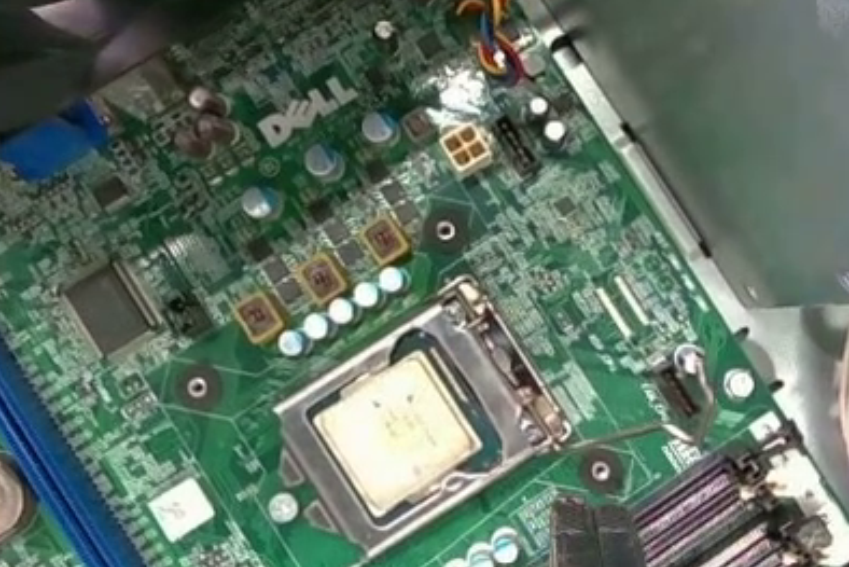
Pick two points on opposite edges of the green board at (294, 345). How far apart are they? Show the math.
Real span ~ 15.9 cm
Edges: (87, 468), (617, 156)
Apparent span = sqrt((617 - 87)**2 + (468 - 156)**2) = 615 px
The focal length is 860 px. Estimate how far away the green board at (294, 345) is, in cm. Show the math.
Distance from the camera = focal length * real span / apparent span = 860 * 15.9 / 615 = 22.2 cm
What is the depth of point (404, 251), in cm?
22.0
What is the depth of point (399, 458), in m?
0.22
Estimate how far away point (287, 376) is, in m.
0.22
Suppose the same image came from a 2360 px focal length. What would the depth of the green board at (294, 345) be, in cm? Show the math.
Distance from the camera = focal length * real span / apparent span = 2360 * 15.9 / 615 = 61.0 cm
